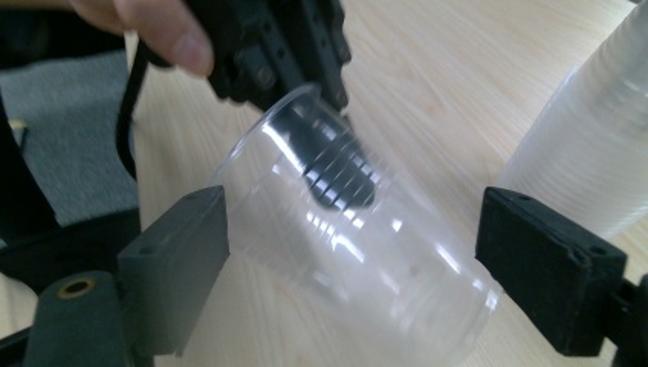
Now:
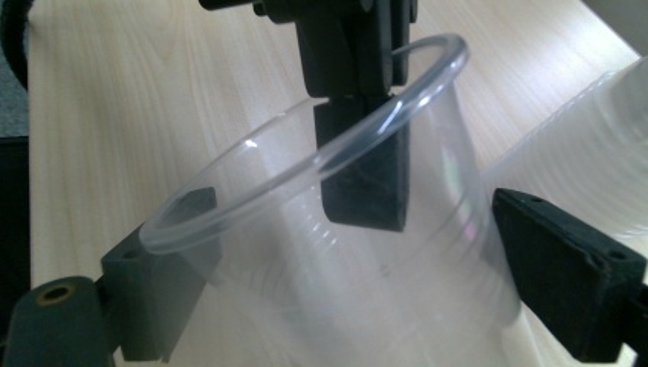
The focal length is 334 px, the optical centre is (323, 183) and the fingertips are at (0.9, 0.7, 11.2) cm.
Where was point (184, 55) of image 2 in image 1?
[236, 125]
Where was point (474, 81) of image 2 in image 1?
[490, 94]
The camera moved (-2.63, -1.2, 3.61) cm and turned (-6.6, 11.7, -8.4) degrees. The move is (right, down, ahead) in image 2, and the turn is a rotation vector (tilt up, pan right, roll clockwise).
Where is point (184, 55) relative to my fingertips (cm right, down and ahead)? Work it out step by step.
In image 1: (236, 125)
Lens distortion: small, but the shift is too small to rely on once the turn is undone
Estimated depth ≈ 21.7 cm
Right of the camera = (x - centre x) * depth / focal length = (184 - 323) * 21.7 / 334 = -9.0 cm
Down from the camera = (y - centre y) * depth / focal length = (55 - 183) * 21.7 / 334 = -8.3 cm
From the fingertips = (right, down, depth) - fingertips = (-9.0, -8.3, 21.7) - (0.9, 0.7, 11.2) = (-9.9, -9.0, 10.5) cm
If I closed now, would that point be between the fingertips? no
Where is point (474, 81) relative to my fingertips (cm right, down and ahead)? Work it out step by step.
In image 1: (490, 94)
Lens distortion: small
Corrected for the turn = (490, 94) rotated by (6.6, -11.7, 8.4) degrees = (429, 80)
Disparity in x = 429 - 474 = -45 px
Pixels from centre = 429 - 323 = 106 px
Depth = (focal length * move right - pixels from centre * move ahead) / disparity = (334 * (-2.63) - 106 * 3.61) / (-45) = (-878.42 - 382.66) / (-45) = -1261.08 / (-45) = 28.0 cm
Right of the camera = (x - centre x) * depth / focal length = (474 - 323) * 28.0 / 334 = 12.7 cm
Down from the camera = (y - centre y) * depth / focal length = (81 - 183) * 28.0 / 334 = -8.6 cm
From the fingertips = (right, down, depth) - fingertips = (12.7, -8.6, 28.0) - (0.9, 0.7, 11.2) = (11.8, -9.3, 16.8) cm
If I closed now, would that point be between the fingertips? no
